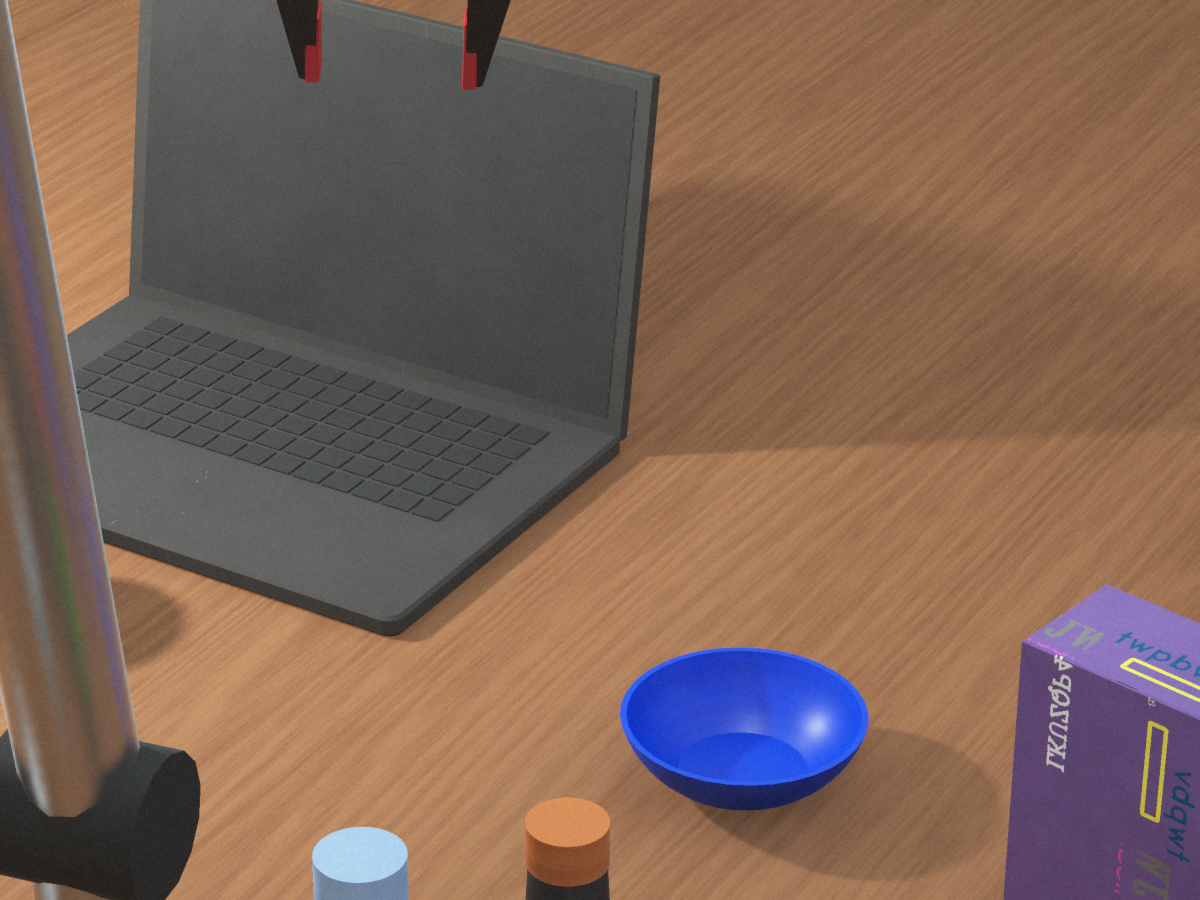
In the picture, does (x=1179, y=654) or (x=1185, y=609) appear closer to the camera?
(x=1179, y=654)

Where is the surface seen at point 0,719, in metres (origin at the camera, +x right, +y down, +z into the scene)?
(-0.289, 0.130, 1.744)

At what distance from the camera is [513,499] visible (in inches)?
75.03

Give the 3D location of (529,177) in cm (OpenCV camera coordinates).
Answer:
(-3.8, -14.7, 194.6)

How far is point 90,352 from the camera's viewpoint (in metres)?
2.048

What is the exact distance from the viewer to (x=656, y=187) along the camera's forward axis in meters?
2.269

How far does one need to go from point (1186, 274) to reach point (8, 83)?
1.082 m

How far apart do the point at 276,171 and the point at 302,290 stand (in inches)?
2.72

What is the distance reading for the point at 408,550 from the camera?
1860 millimetres

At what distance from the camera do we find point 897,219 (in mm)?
2230

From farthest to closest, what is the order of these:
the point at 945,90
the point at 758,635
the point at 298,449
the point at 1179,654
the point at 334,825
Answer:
the point at 945,90
the point at 298,449
the point at 758,635
the point at 334,825
the point at 1179,654

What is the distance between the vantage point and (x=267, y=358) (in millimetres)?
2040

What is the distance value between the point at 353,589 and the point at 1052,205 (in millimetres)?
626

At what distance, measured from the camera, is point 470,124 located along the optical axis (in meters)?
1.956

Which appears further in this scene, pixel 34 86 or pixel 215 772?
pixel 34 86

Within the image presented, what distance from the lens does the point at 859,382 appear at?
80.54 inches

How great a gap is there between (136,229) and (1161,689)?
2.913 feet
